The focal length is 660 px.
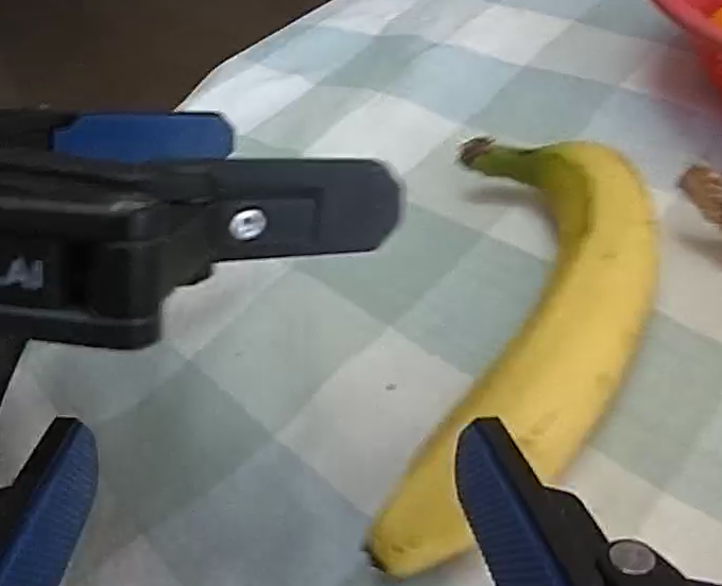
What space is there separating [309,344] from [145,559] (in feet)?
0.300

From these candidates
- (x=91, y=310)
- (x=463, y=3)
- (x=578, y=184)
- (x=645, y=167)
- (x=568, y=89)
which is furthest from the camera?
(x=463, y=3)

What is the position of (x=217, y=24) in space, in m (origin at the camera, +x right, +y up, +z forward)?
(-0.448, 0.865, 1.939)

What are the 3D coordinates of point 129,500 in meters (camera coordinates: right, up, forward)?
(-0.074, -0.069, 0.196)

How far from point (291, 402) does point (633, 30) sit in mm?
261

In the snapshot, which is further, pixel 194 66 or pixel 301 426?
pixel 194 66

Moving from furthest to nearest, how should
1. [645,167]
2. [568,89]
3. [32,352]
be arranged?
[568,89] → [32,352] → [645,167]

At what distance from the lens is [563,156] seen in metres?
0.211

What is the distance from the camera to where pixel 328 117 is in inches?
12.70

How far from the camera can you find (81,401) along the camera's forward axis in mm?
234

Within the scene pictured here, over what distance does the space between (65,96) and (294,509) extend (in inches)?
85.91

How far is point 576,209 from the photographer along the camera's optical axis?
20.1 cm

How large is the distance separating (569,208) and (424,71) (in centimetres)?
15.2

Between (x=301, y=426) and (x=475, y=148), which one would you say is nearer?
(x=301, y=426)

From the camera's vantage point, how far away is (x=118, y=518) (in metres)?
0.192

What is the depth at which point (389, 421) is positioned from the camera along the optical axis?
196 mm

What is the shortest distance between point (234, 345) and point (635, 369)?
0.456 feet

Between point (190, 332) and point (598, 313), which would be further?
point (190, 332)

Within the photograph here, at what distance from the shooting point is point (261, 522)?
0.182 meters

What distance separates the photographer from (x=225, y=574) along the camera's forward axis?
17.1cm

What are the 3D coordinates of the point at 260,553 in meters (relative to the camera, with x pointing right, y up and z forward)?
(-0.027, -0.075, 0.174)

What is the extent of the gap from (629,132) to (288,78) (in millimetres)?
202

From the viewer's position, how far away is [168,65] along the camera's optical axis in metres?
1.840
